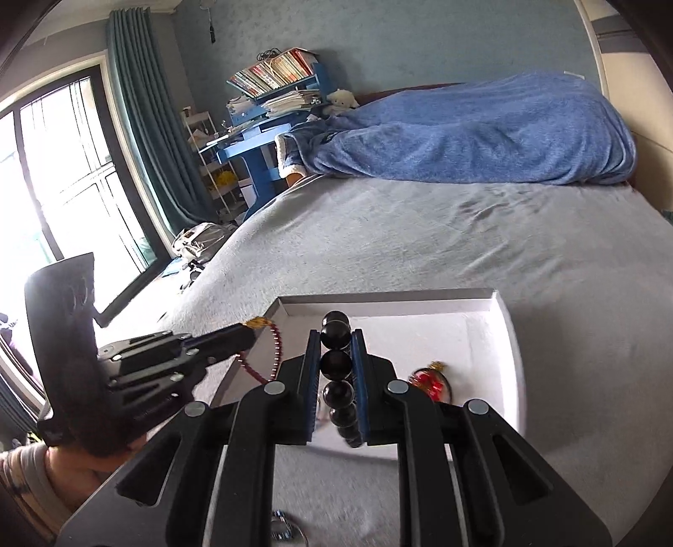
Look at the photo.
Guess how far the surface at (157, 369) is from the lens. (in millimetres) The camera is 125 mm from the surface at (157, 369).
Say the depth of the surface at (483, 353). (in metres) 0.231 m or so.
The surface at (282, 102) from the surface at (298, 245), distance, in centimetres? Around 91.7 cm, point to point.
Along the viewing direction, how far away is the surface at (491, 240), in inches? Somewhere near 15.4 in.
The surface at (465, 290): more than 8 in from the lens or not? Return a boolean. true
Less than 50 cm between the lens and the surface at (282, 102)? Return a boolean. false
